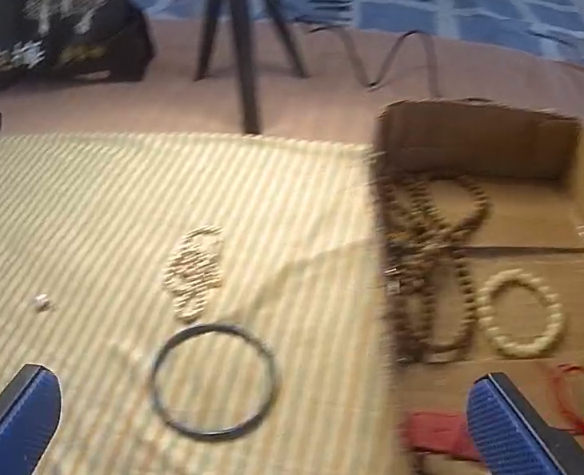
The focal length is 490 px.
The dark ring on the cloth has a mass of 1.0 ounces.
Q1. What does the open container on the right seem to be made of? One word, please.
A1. Cardboard

Q2. What's the depth of the spot at pixel [443, 470] in this frame? (Unit: centimetres) Digits only.
A2. 17.4

Q3. How far from the spot at pixel [26, 175] is the spot at pixel [131, 341]? (Unit: centimetres) Digits only.
A3. 21.1

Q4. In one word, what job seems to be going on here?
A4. Sorting

Q5. In this image, which is closer: the striped cloth near [14, 231] or the spot at pixel [509, 62]?
A5. striped cloth near [14, 231]

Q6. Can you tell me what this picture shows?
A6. A gripper's two blue fingertips reach over a striped cloth holding a beaded strand, a dark ring and a tiny shiny item, beside an open box with more beaded pieces and something red.

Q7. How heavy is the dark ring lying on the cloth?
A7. 1.0 ounces

Q8. The spot at pixel [26, 175] and the spot at pixel [131, 341]: which is further from the camera?
A8. spot at pixel [26, 175]

